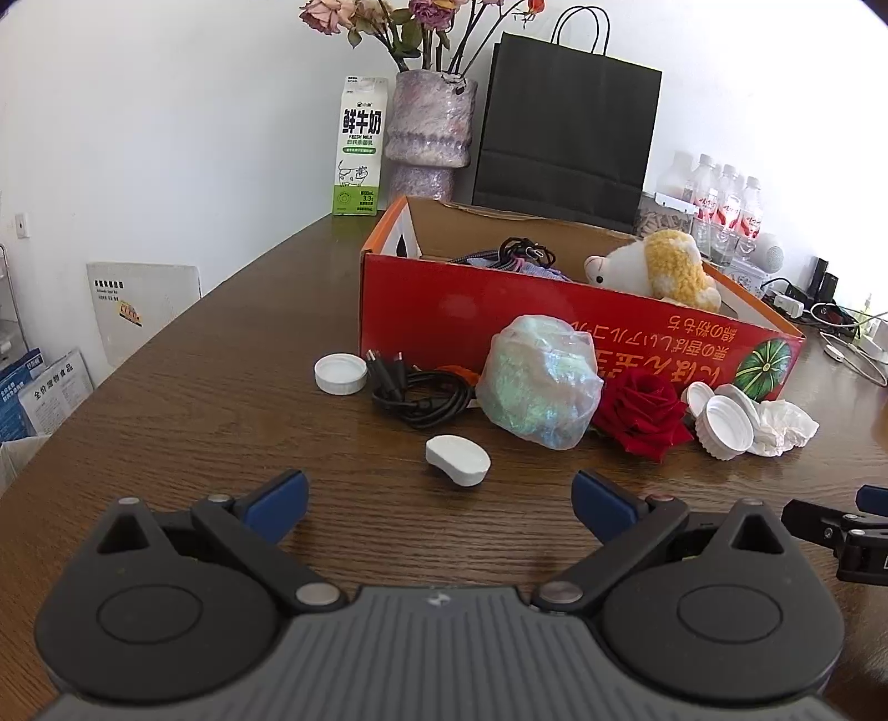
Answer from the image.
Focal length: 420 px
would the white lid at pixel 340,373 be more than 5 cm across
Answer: no
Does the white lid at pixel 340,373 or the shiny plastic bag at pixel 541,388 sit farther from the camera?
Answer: the white lid
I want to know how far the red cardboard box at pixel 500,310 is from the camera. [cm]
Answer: ~22.1 cm
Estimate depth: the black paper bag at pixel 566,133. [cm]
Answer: ~52.1 cm
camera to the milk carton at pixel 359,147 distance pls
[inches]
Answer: ~22.3 in
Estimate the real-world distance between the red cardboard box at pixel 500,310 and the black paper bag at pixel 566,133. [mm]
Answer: ~464 mm
